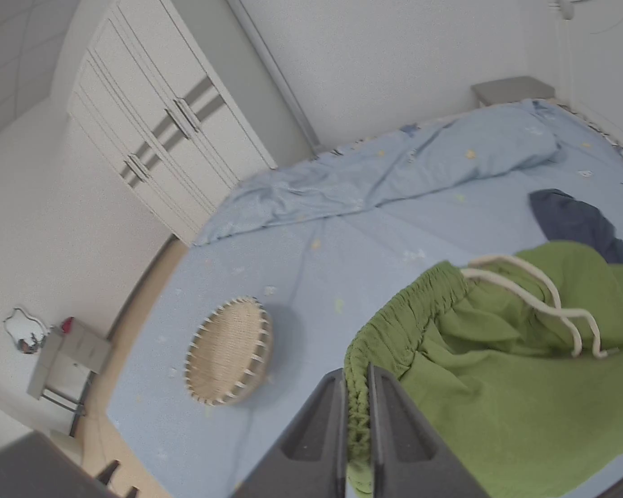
What's the distance from my viewpoint to the spot at column 303, row 352 in centimetres?
=> About 47.2 cm
dist the spot at column 261, row 323 to the spot at column 190, row 164 in centimetres?
=> About 147.2 cm
So how far away from us is the spot at column 177, row 97 in this picture in centimetres?
=> About 114.9 cm
Figure out the depth difference between the spot at column 386, row 84 and the closer spot at column 455, row 204
Use centimetres.
=> About 71.5 cm
Tell me the distance from the viewpoint to the spot at column 190, row 164. Use centimetres.
=> About 151.3 cm
Tell which is farther away: the spot at column 142, row 166 or the spot at column 261, row 323.
=> The spot at column 142, row 166
